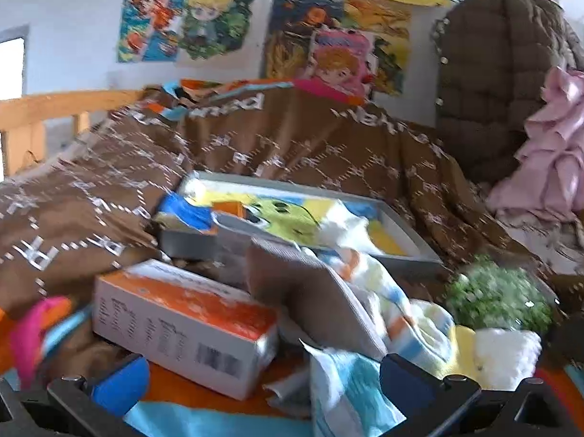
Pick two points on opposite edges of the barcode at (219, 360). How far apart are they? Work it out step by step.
Physical size ≈ 3.0 cm
Edges: (197, 351), (240, 369)
Apparent size = √((240 − 197)² + (369 − 351)²) = 47 px
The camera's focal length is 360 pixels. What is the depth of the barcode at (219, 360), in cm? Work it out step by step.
Distance from the camera = focal length × physical size / apparent size = 360 × 3.0 / 47 = 23.0 cm
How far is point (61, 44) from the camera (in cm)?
108.8
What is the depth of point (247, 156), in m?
0.691
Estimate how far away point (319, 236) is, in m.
0.501
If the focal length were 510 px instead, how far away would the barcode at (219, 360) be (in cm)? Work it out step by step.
Distance from the camera = focal length × physical size / apparent size = 510 × 3.0 / 47 = 32.6 cm
